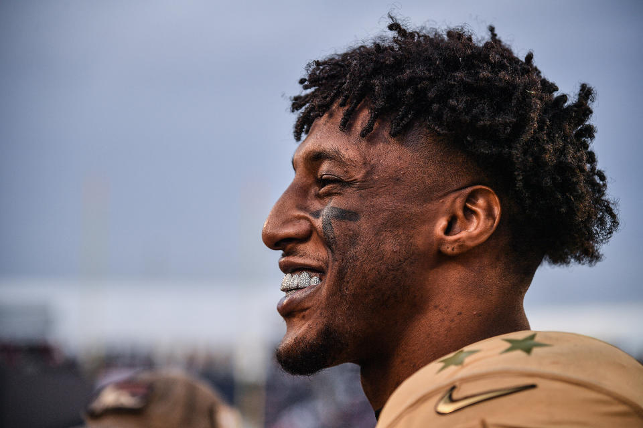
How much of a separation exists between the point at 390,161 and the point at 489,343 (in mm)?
906

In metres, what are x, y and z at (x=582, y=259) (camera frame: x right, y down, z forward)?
(1.16, 0.20, 2.73)

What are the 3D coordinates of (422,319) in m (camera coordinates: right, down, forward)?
(0.35, 0.37, 2.12)

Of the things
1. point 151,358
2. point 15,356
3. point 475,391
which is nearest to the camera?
point 475,391

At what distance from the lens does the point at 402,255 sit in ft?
7.04

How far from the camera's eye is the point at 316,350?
2.18 m

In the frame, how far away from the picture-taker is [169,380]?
4.70 metres

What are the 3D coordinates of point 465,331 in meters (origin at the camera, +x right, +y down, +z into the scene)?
(0.49, 0.40, 2.08)

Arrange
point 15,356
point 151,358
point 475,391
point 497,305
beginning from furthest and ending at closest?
1. point 151,358
2. point 15,356
3. point 497,305
4. point 475,391

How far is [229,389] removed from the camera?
1969 cm

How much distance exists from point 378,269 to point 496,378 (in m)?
0.83

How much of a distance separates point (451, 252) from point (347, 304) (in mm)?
407

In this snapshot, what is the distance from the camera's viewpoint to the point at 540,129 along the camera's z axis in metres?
2.31

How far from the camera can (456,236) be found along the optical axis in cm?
216

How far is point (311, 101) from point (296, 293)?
3.13 ft

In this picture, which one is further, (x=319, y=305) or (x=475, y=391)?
(x=319, y=305)

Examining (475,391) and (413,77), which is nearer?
(475,391)

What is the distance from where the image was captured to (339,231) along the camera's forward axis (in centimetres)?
223

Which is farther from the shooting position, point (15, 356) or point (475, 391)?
point (15, 356)

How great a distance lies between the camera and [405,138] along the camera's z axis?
7.54ft

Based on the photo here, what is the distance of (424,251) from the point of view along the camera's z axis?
2158 millimetres

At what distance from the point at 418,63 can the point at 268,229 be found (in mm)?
883

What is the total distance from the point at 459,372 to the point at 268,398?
60.2ft
